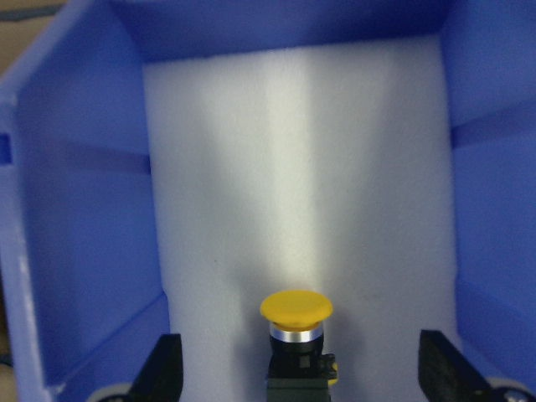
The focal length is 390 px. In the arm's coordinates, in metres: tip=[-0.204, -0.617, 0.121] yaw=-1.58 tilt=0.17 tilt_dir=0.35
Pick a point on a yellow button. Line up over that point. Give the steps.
Yellow button: pixel (296, 310)
Spot straight below the gripper: (297, 302)
Gap right in the picture ≈ -0.001 m
Gap up in the picture ≈ -0.004 m
Picture right, in the arm's axes = (cos(yaw), sin(yaw)) = (cos(-1.58), sin(-1.58)) = (-0.009, -1.000)
Picture up, in the arm's axes = (-sin(yaw), cos(yaw)) = (1.000, -0.009)
Move = gap right · picture right + gap up · picture up = -0.001 · (-0.009, -1.000) + (-0.004) · (1.000, -0.009) = (-0.004, 0.001) m
New position = tip + move = (-0.204, -0.617) + (-0.004, 0.001) = (-0.208, -0.616) m
Length of the move = √((-0.004)² + 0.001²) = 0.004 m
Already lined up (within 0.02 m)? 0.004 < 0.02, so yes
